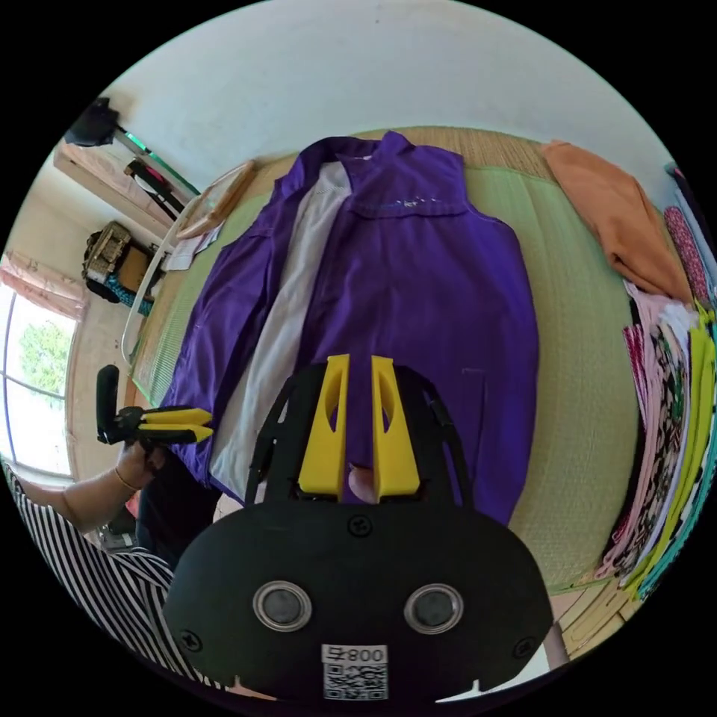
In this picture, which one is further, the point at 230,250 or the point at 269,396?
the point at 230,250

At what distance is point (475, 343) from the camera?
0.740 feet

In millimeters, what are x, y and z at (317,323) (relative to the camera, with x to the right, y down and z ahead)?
(-64, -59, 298)

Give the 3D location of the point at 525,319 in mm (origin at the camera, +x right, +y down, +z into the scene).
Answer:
(202, -56, 210)

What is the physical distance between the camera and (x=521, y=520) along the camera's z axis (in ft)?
0.532

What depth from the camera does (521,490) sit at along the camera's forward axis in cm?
17.0

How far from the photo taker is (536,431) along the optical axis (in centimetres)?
18.6

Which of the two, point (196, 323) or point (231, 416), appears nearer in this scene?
point (231, 416)

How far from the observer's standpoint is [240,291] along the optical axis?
1.312 ft

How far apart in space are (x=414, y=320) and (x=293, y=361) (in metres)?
0.179

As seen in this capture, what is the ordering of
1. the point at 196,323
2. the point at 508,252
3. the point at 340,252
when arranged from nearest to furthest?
the point at 508,252 → the point at 340,252 → the point at 196,323

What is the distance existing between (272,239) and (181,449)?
521mm

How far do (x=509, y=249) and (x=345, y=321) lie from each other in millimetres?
258

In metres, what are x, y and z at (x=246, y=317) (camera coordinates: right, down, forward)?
(-0.225, -0.090, 0.367)

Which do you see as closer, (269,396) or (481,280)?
(481,280)

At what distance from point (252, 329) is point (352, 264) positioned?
210mm

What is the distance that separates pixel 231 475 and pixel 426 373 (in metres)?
0.361

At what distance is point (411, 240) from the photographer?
293 millimetres

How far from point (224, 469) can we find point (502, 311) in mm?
502

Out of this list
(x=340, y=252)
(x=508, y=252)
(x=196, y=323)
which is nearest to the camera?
(x=508, y=252)

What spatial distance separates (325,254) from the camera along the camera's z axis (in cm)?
32.3

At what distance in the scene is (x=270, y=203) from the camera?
46.6 centimetres

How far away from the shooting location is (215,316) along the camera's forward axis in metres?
0.407
